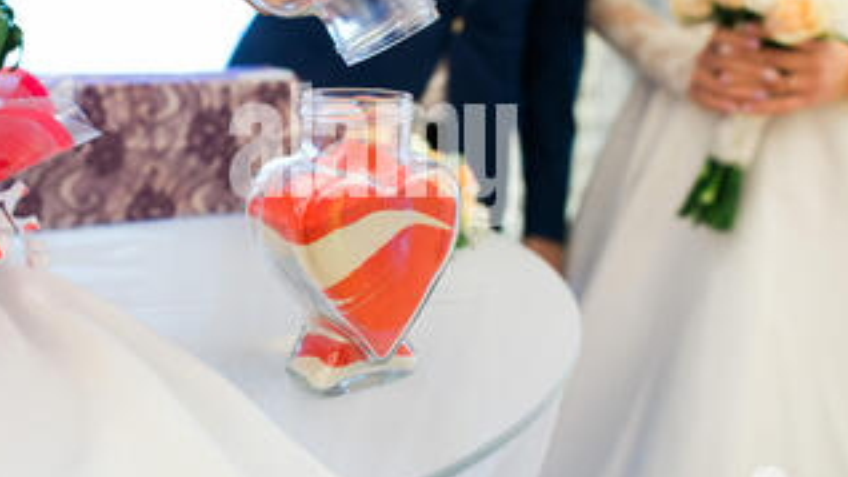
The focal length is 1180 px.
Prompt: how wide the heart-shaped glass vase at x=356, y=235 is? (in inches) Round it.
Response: 5 inches

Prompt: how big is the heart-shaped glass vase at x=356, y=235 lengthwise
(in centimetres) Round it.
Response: 19 centimetres

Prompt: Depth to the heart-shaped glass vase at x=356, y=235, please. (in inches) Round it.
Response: 29 inches

